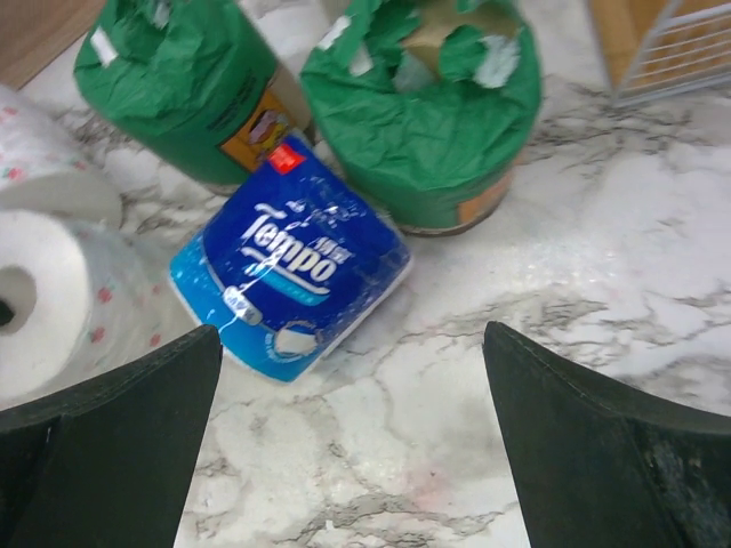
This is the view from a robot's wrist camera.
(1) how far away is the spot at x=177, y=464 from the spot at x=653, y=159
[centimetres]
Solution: 32.0
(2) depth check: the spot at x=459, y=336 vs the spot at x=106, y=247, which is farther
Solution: spot at x=459, y=336
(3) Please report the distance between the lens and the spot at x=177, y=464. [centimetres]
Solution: 11.5
